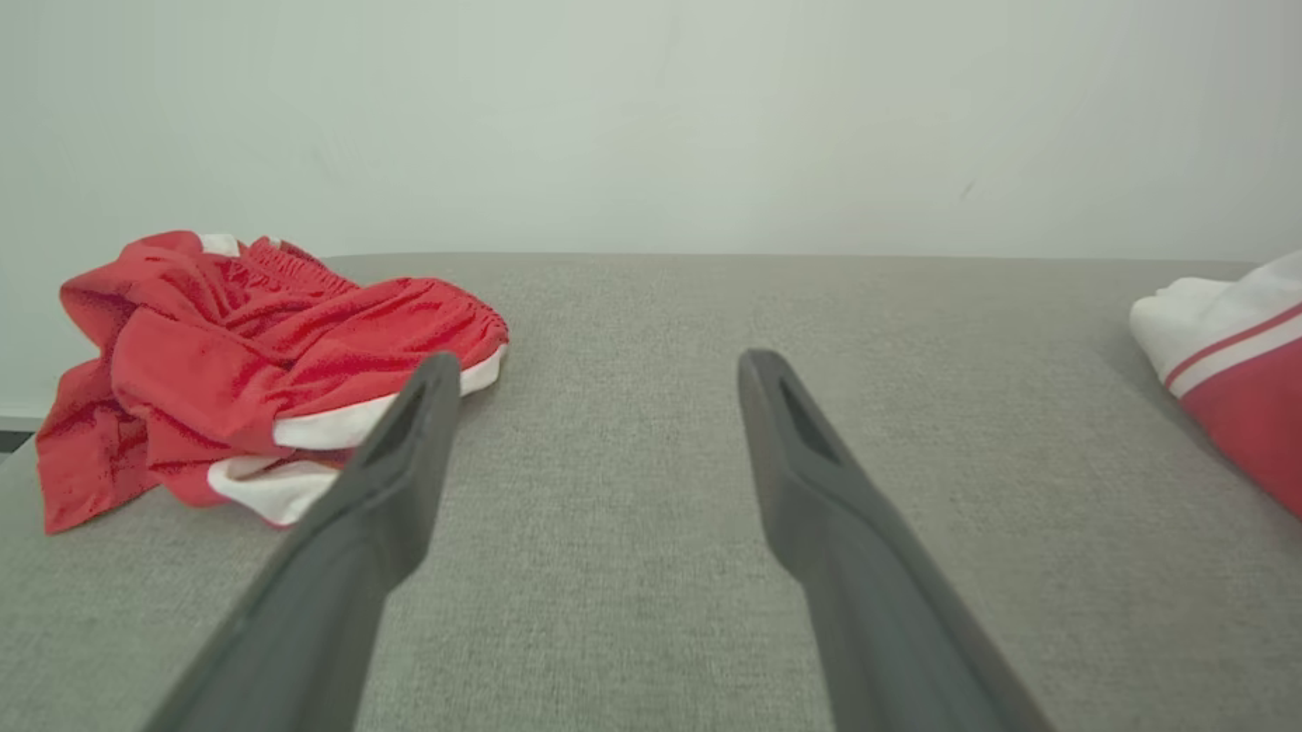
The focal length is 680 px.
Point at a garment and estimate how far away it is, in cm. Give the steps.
Pixel: (257, 361)
Endpoints: (59, 383), (499, 370)
Apparent size = √((499 - 59)² + (383 - 370)²) = 440 px
Real size ≈ 19.3 cm
Distance from the camera = focal length · real size / apparent size = 680 · 19.3 / 440 = 29.8 cm
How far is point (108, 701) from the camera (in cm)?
20.8
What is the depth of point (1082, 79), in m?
0.561
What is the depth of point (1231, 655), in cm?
20.4
